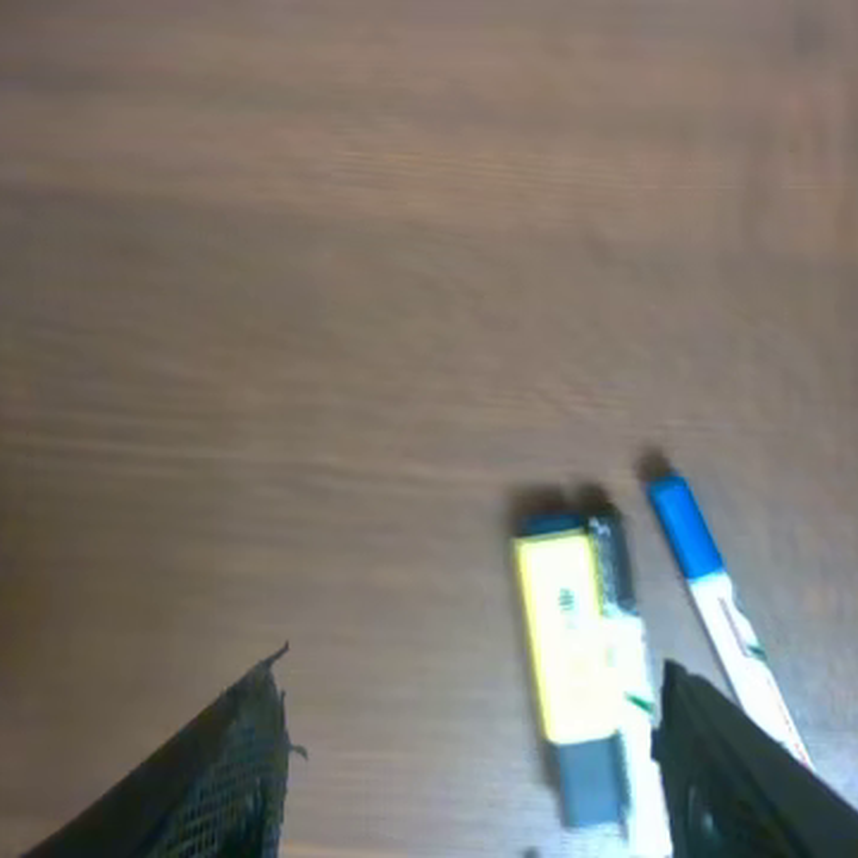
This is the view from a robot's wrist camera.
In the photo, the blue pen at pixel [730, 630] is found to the right of the gripper.
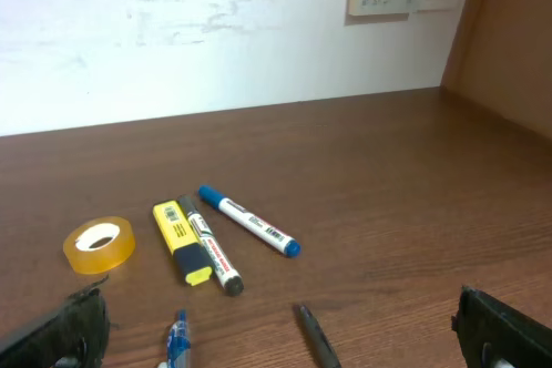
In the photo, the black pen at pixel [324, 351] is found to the right of the gripper.
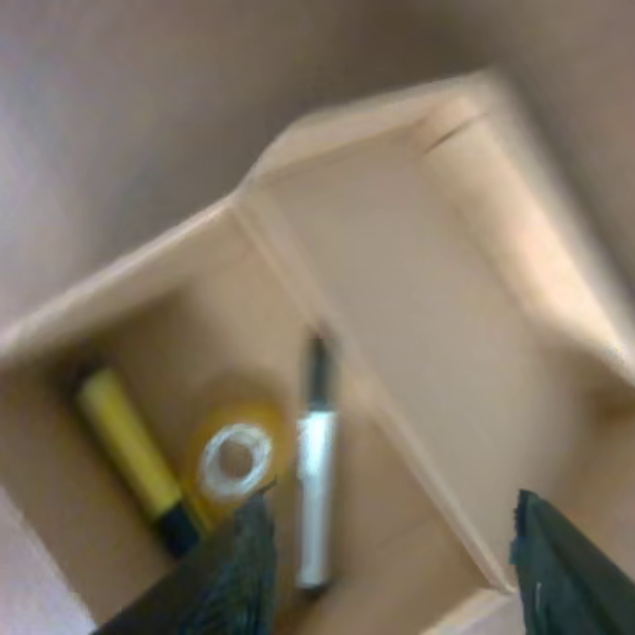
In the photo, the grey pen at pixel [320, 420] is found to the left of the gripper.
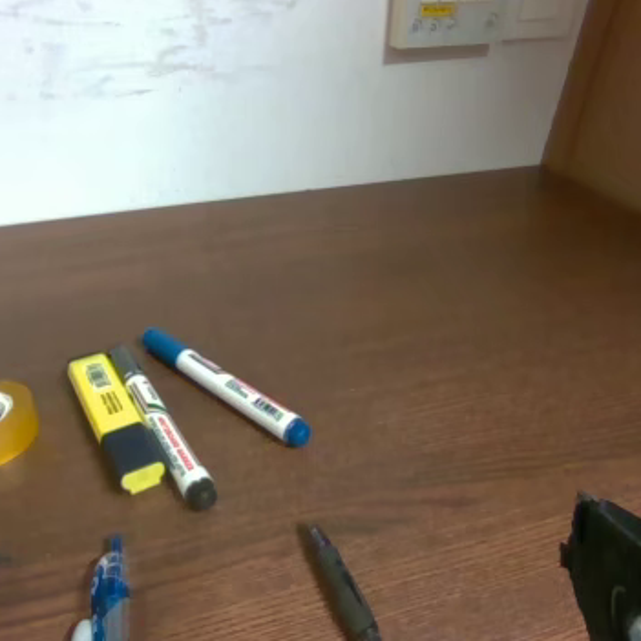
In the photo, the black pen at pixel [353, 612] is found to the right of the gripper.
